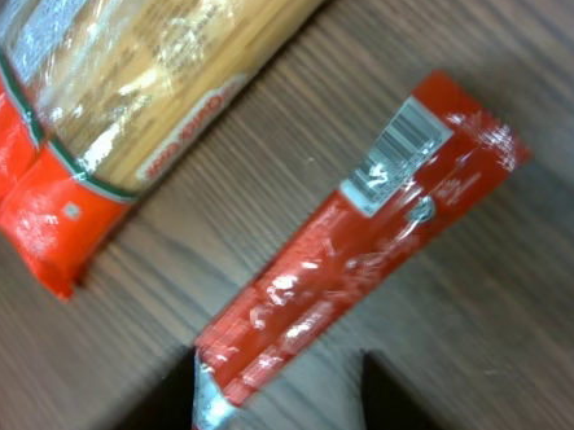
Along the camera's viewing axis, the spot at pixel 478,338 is 123 millimeters out.
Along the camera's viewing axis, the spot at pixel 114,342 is 183 millimeters out.
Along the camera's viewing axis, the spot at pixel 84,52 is 128 millimeters out.
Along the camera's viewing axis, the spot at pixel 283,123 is 139 millimeters out.
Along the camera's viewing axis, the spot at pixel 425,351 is 130 millimeters out.
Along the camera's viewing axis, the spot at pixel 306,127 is 136 millimeters out.
